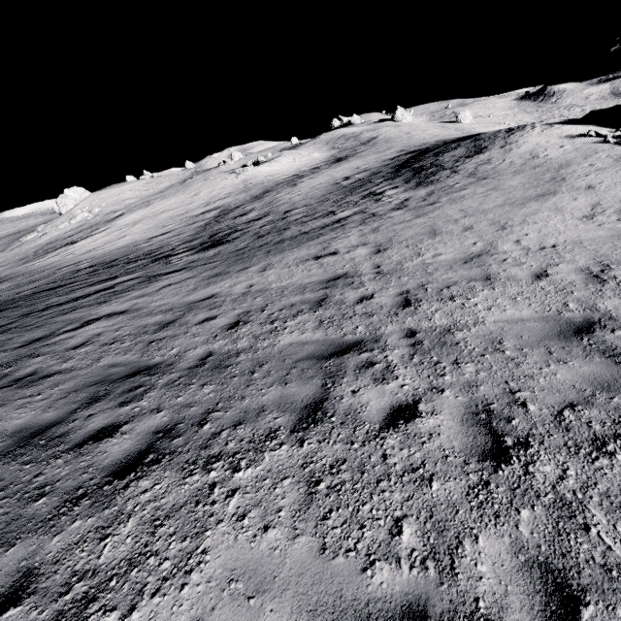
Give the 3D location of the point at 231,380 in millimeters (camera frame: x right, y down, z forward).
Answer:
(-1337, 1189, 5250)

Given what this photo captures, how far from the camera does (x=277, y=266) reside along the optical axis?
11344 millimetres

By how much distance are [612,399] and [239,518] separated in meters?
4.50

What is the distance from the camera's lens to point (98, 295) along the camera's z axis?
1270 cm

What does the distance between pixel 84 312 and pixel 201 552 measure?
10.8 m

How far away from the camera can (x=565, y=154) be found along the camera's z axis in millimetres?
15914

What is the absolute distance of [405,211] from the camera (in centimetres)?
1449

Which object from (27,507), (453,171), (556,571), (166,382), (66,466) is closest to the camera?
(556,571)

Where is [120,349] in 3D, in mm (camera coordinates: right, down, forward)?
(-4510, 934, 7383)

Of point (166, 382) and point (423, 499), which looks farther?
point (166, 382)

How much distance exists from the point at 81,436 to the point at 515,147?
24.4 m

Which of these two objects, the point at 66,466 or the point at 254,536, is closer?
the point at 254,536

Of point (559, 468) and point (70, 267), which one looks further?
point (70, 267)

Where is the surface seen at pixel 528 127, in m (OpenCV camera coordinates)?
(15.37, -12.90, 21.91)

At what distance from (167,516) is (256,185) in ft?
122

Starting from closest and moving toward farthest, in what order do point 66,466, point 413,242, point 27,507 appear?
point 27,507 → point 66,466 → point 413,242

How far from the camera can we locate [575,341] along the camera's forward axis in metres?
5.01

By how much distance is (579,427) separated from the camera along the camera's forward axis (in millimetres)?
3449

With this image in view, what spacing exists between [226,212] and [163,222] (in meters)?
7.49

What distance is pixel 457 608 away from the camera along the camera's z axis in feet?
7.07

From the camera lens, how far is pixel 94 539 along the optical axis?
2.83m

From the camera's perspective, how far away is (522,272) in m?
7.62

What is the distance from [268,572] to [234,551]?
355 mm
